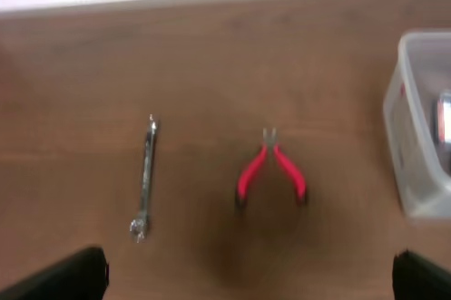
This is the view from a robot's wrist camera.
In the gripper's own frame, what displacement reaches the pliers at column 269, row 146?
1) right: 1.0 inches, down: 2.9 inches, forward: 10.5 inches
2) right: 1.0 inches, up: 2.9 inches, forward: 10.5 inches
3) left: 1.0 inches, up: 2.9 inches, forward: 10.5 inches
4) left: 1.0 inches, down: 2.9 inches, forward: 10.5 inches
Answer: 1)
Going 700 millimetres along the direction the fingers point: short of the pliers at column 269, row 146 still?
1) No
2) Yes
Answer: 1)
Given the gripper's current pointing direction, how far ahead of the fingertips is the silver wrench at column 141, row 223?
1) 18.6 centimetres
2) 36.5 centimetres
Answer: 1)
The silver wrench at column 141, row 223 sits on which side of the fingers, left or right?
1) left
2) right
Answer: 1)
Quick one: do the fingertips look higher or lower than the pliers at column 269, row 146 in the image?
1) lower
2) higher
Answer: 1)
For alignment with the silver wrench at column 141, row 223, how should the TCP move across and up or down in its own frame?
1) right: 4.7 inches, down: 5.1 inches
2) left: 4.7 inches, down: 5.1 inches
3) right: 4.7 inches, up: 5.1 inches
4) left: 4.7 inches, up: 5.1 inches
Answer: 2)
